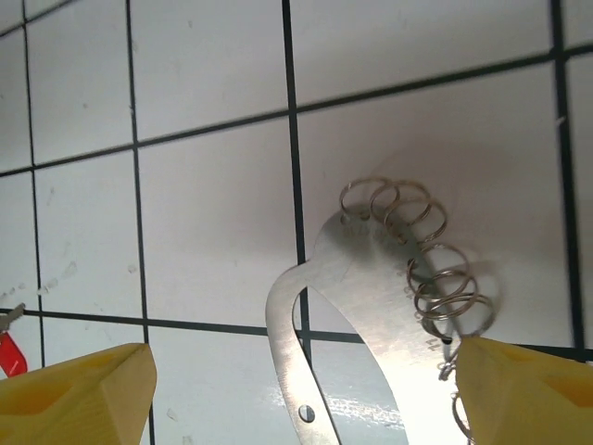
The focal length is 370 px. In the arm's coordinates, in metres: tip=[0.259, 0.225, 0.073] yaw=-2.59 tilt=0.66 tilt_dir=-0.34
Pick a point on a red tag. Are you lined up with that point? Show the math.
Red tag: at (13, 362)
Spot straight below the gripper: (372, 313)
Gap right in the image ≈ -0.262 m
Gap up in the image ≈ -0.052 m
Image right, in the arm's axes = (cos(yaw), sin(yaw)) = (cos(-2.59), sin(-2.59)) = (-0.852, -0.524)
Image up, in the arm's axes = (-sin(yaw), cos(yaw)) = (0.524, -0.852)
Move = gap right × image right + gap up × image up = -0.262 × (-0.852, -0.524) + (-0.052) × (0.524, -0.852) = (0.196, 0.182) m
Goal = tip + move = (0.259, 0.225) + (0.196, 0.182) = (0.455, 0.407) m
Distance to move = √(0.196² + 0.182²) = 0.267 m
Lined up (within 0.02 m)? 0.267 ≥ 0.02, so no
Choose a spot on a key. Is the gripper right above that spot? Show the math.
Key: at (17, 312)
Spot straight below the gripper: (372, 313)
Gap right in the image ≈ -0.256 m
Gap up in the image ≈ -0.016 m
Image right, in the arm's axes = (cos(yaw), sin(yaw)) = (cos(-2.59), sin(-2.59)) = (-0.852, -0.524)
Image up, in the arm's axes = (-sin(yaw), cos(yaw)) = (0.524, -0.852)
Move = gap right × image right + gap up × image up = -0.256 × (-0.852, -0.524) + (-0.016) × (0.524, -0.852) = (0.210, 0.148) m
Goal = tip + move = (0.259, 0.225) + (0.210, 0.148) = (0.469, 0.373) m
Distance to move = √(0.210² + 0.148²) = 0.257 m
Lined up (within 0.02 m)? 0.257 ≥ 0.02, so no
